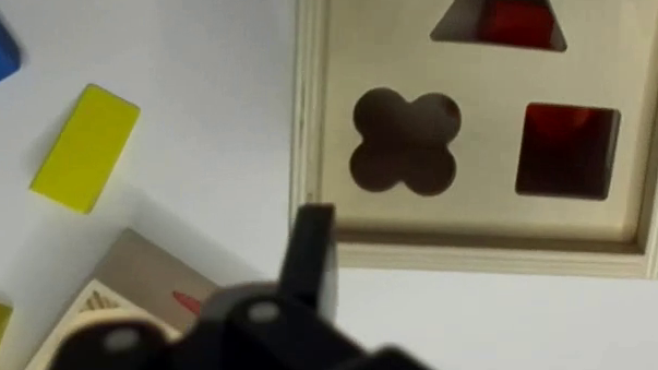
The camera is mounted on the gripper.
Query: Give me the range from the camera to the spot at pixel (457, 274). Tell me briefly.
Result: 44.3 cm from the camera.
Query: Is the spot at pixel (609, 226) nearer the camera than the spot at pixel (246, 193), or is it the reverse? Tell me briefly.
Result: Looks like the spot at pixel (609, 226).
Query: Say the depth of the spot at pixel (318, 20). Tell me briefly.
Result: Around 26.3 cm.
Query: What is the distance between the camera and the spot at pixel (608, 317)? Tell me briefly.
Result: The spot at pixel (608, 317) sits about 45.1 cm away.
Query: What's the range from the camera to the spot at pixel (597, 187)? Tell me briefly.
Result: 28.3 cm from the camera.
